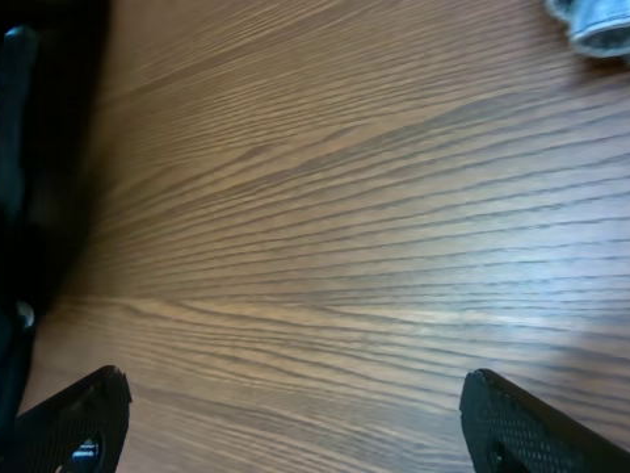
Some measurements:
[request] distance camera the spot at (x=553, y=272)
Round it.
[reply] 22cm.
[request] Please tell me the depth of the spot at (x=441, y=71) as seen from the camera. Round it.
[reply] 26cm.
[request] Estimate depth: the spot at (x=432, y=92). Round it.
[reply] 26cm.
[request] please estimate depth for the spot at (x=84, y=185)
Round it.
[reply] 45cm.
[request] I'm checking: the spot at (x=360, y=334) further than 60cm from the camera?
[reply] No.
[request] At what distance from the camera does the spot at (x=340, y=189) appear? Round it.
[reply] 29cm.
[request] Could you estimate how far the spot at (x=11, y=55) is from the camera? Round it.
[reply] 53cm.
